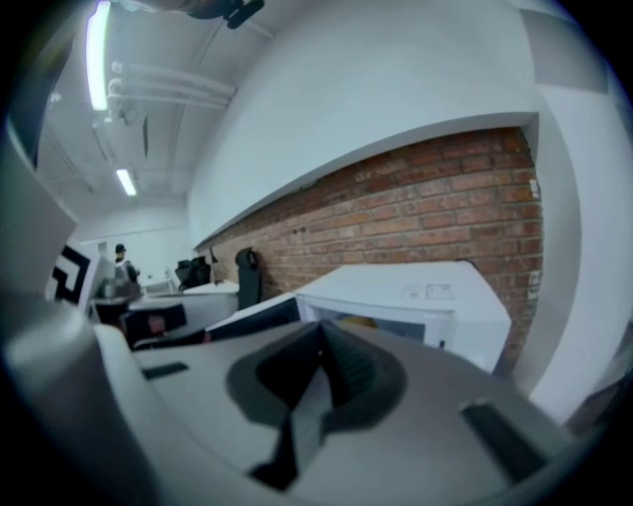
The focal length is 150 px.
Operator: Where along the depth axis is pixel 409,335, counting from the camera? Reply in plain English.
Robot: It's about 37.2 centimeters away.
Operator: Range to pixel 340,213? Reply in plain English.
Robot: Pixel 340,213 sits about 66.8 centimeters away.
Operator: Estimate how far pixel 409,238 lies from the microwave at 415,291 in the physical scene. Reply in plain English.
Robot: It's about 31.7 centimeters.
